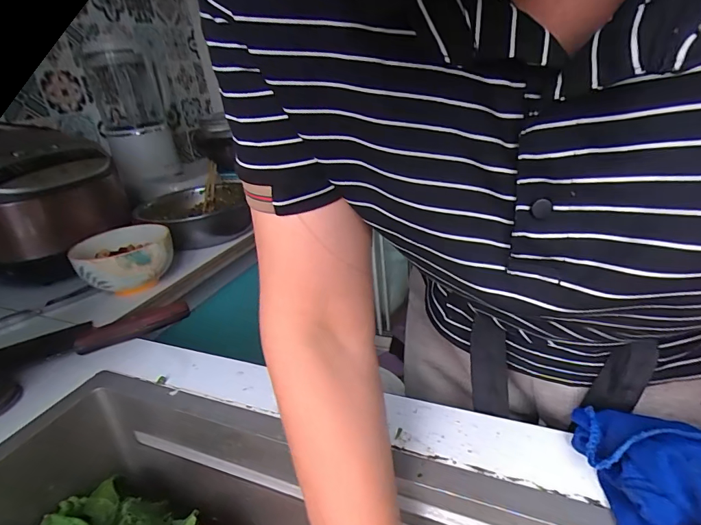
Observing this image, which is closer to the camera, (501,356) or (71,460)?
(501,356)

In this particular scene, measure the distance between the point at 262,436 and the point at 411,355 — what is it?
214mm

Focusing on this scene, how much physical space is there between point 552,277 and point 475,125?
8.1 cm

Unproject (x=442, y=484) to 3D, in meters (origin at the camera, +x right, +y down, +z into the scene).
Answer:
(0.068, 0.164, 0.308)

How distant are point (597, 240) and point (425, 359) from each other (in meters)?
0.34

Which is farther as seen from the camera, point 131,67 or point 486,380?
point 131,67

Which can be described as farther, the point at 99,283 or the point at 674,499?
the point at 99,283

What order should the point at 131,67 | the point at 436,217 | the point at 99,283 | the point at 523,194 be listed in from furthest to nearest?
the point at 131,67 → the point at 99,283 → the point at 436,217 → the point at 523,194

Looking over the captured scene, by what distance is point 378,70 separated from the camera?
197 mm

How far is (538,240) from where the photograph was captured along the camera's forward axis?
0.637ft

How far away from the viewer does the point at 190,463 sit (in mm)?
439

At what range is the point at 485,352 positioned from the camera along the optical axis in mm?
350

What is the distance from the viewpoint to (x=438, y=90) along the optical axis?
193mm

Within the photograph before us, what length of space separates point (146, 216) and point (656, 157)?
83.1 centimetres

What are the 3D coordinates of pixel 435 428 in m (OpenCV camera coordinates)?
(0.073, 0.141, 0.356)

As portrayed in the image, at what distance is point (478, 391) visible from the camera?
1.218 feet

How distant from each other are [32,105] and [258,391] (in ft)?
3.10

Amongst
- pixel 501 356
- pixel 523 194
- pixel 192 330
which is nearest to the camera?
pixel 523 194

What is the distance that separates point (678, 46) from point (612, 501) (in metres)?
0.28

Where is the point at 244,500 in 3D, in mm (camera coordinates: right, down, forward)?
(-110, 248, 435)

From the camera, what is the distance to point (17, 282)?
1.953ft

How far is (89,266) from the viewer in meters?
0.58

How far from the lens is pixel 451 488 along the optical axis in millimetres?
306
